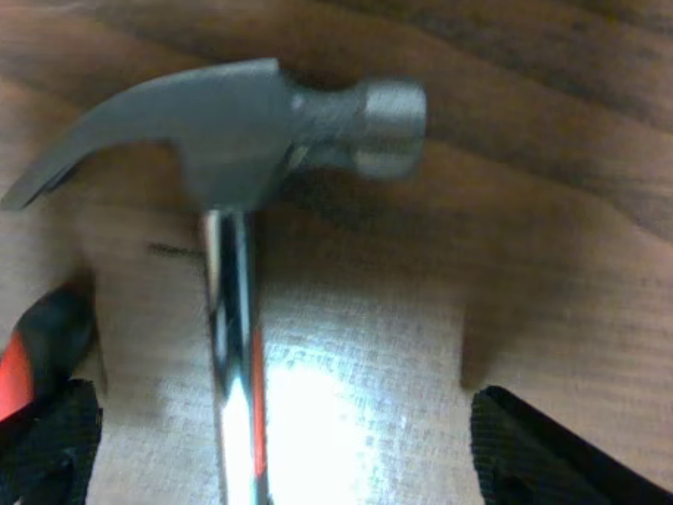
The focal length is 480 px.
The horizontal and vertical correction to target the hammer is 0.4 cm to the left and 5.5 cm up.
